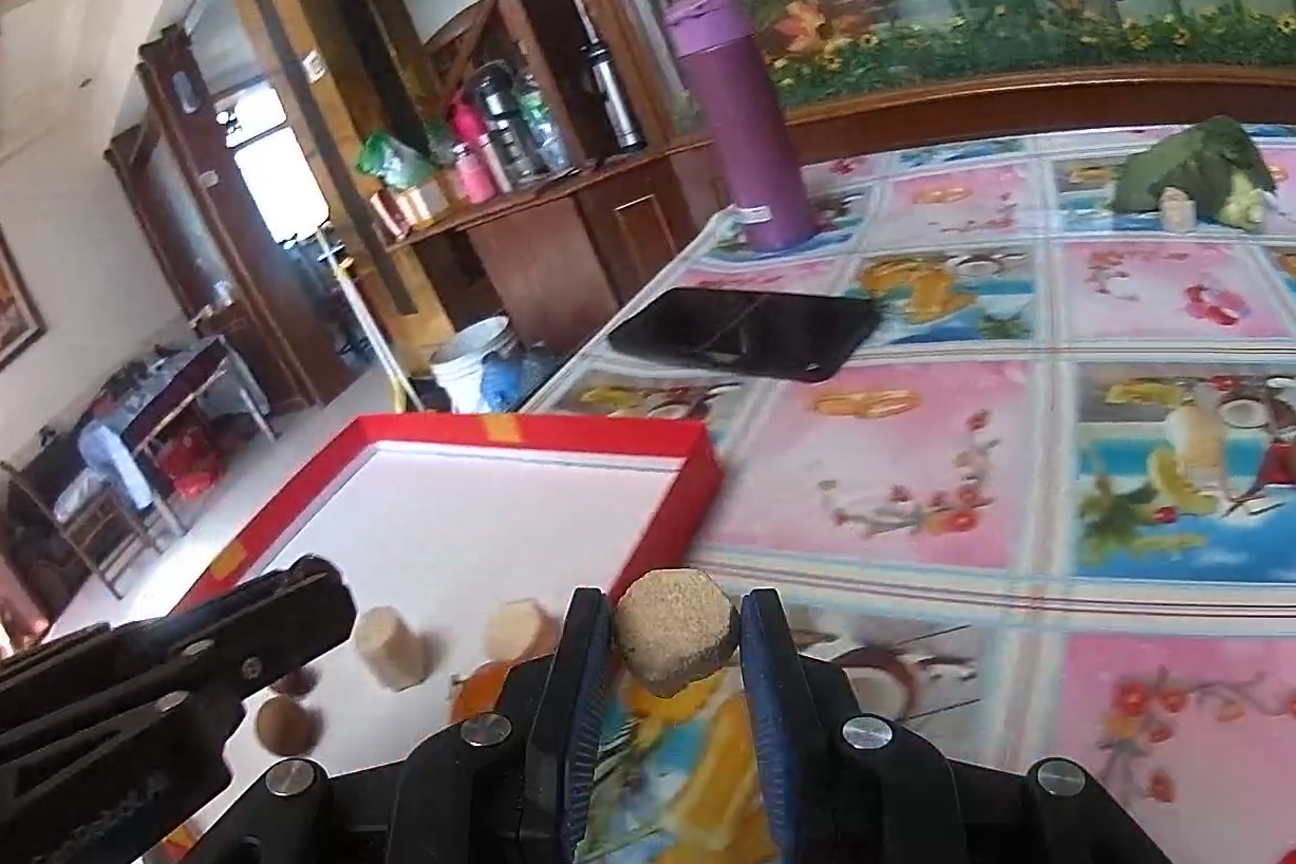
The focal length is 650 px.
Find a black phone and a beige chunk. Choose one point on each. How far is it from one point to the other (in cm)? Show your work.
Black phone: pixel (799, 338), depth ≈ 34.9 cm
Beige chunk: pixel (675, 623), depth ≈ 11.9 cm
Offset across the image ≈ 11.5 cm
Depth offset = 34.9 - 11.9 = 23.0 cm
Straight-line distance = √(offset across the image² + depth offset²) = √(11.5² + 23.0²) = 25.7 cm
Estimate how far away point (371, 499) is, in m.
0.361
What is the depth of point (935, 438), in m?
0.257
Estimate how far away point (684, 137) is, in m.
1.410
